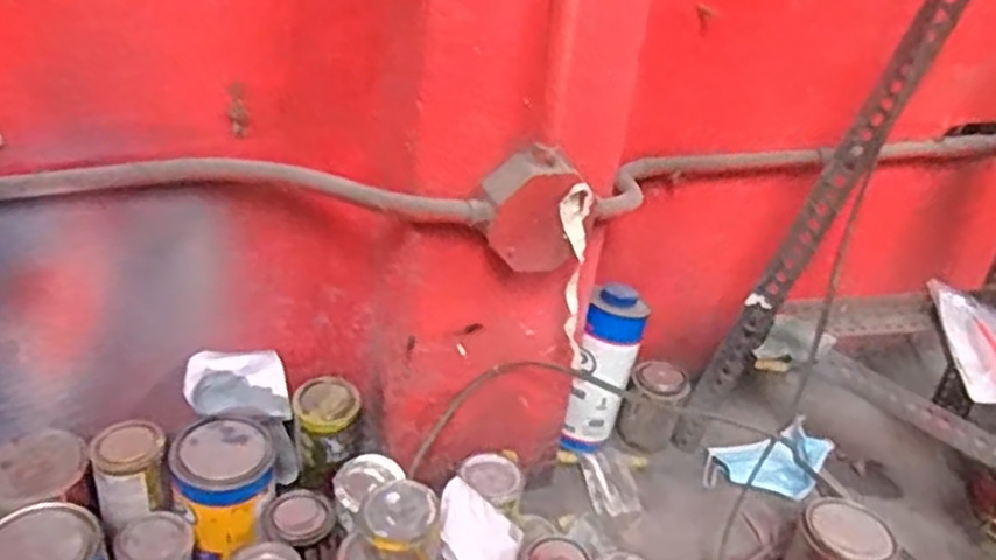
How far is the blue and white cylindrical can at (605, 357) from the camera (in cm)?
110.7
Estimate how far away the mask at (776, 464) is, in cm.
114.5
